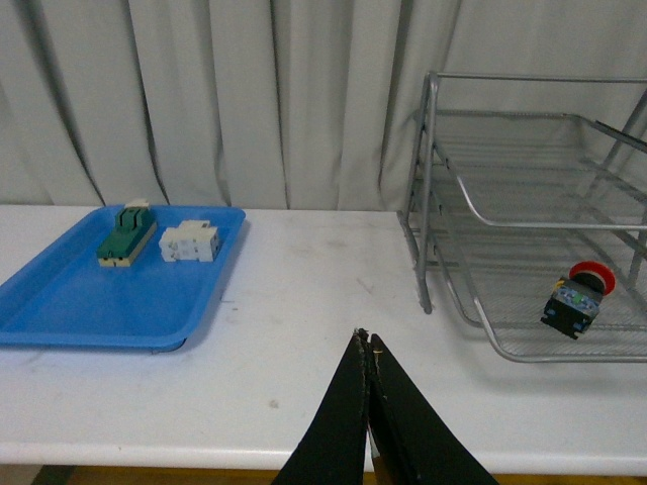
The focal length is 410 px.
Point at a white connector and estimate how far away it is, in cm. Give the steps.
Pixel: (188, 240)
Edges: (160, 240), (218, 240)
Span in pixels = 218 - 160 = 58 px
True span ~ 8.4 cm
Distance = focal length * true span / span in pixels = 410 * 8.4 / 58 = 59.4 cm
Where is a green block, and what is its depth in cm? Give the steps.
Pixel: (126, 234)
Edges: (114, 227), (144, 248)
Span in pixels = sqrt((144 - 114)**2 + (248 - 227)**2) = 37 px
True span ~ 5.8 cm
Distance = focal length * true span / span in pixels = 410 * 5.8 / 37 = 64.3 cm
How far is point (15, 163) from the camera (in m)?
0.712
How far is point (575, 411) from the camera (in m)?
0.388
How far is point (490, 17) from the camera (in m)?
0.560
